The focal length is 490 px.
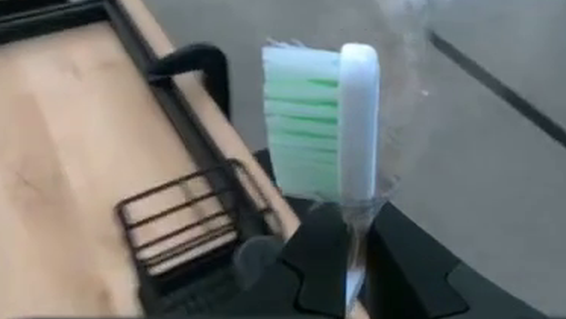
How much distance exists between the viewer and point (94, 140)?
43.2cm

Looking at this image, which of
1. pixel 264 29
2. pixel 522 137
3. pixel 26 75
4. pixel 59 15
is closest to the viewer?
pixel 26 75

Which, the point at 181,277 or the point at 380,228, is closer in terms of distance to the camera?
the point at 380,228

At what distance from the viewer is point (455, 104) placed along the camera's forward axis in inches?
70.05

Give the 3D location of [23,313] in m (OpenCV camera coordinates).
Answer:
(-0.165, 0.098, 0.328)

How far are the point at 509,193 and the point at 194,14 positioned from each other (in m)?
1.43

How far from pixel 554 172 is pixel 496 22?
2.974 ft

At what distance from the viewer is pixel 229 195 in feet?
1.25

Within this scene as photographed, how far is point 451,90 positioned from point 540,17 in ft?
2.63

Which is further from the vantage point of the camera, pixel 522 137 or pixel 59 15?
pixel 522 137

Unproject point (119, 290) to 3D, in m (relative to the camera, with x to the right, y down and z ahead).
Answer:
(-0.109, 0.087, 0.341)

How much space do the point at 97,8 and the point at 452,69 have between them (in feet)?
5.41

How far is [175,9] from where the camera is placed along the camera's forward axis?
6.977 feet

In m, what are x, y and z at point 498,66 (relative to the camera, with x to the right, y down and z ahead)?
(0.878, -0.380, 1.951)

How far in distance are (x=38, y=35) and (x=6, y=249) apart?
0.27 m

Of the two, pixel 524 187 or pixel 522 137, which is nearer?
pixel 524 187

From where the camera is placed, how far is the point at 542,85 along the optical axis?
187.8 cm

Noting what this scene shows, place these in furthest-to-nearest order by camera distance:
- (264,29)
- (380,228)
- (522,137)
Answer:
(264,29), (522,137), (380,228)

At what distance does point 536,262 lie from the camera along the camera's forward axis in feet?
4.42

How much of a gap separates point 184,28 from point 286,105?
205.3 centimetres

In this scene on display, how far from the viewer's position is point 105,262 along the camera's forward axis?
1.165ft

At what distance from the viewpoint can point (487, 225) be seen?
1.43 metres

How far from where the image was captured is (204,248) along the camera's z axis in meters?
0.35
